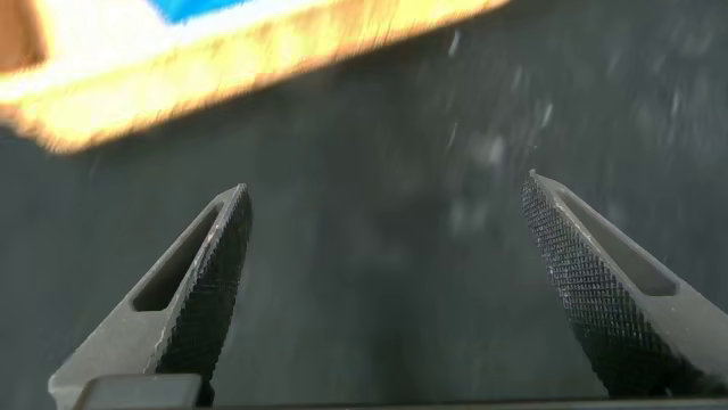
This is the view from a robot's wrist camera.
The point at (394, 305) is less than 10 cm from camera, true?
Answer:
No
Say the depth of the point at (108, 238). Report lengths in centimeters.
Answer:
25.2 cm
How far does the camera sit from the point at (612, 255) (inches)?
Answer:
3.4 in
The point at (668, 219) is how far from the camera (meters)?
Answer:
0.261 m
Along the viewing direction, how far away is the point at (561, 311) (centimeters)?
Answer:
24.4 cm
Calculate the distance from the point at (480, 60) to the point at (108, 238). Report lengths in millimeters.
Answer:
303 mm
